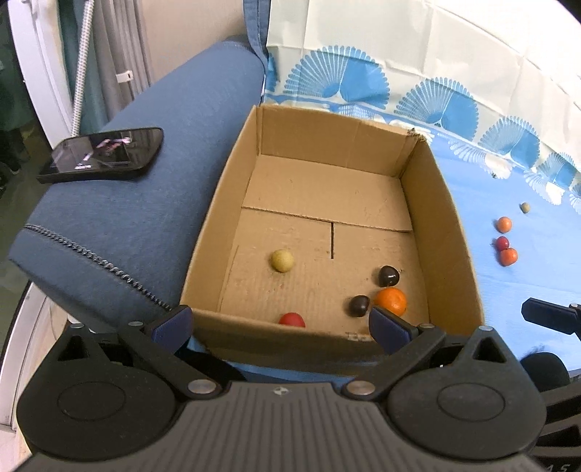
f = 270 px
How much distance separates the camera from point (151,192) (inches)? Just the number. 9.6
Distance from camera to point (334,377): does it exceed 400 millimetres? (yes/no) no
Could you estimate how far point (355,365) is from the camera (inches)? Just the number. 9.8
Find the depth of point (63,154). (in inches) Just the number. 9.0
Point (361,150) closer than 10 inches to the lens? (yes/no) no
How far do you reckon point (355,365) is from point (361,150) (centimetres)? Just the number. 33.7
